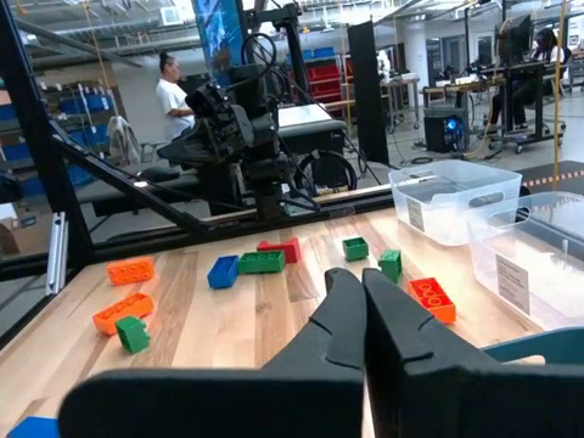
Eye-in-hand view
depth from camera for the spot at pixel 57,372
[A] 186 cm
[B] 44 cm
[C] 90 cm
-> B
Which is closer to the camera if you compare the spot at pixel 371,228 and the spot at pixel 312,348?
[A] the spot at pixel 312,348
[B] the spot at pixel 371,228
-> A
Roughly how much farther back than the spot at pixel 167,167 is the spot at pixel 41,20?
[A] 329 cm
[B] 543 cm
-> A
